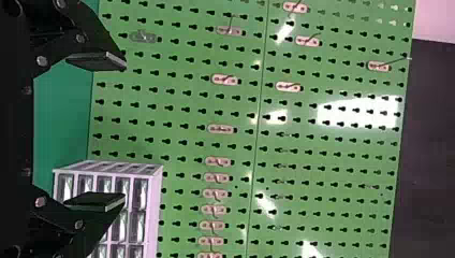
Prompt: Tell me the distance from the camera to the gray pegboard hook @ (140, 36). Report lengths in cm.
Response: 66 centimetres

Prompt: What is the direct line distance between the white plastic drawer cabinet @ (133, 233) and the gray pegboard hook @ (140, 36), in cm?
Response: 53 centimetres

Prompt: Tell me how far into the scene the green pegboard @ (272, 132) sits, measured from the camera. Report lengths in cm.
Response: 72 centimetres

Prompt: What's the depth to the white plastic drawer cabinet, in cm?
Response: 54 centimetres

